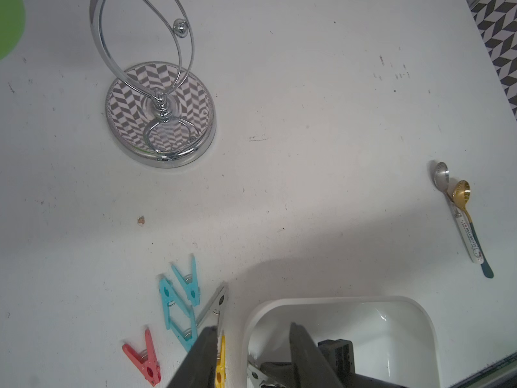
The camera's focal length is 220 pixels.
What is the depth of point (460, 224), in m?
0.397
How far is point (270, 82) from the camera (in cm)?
38.7
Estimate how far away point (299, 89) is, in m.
0.397
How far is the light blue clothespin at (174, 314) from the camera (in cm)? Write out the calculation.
Physical span ≈ 3.6 cm
Endpoints: (164, 317), (193, 311)
Span in pixels = √((193 - 164)² + (317 - 311)²) = 30 px
Depth = focal length · physical span / span in pixels = 220 · 3.6 / 30 = 26.4 cm
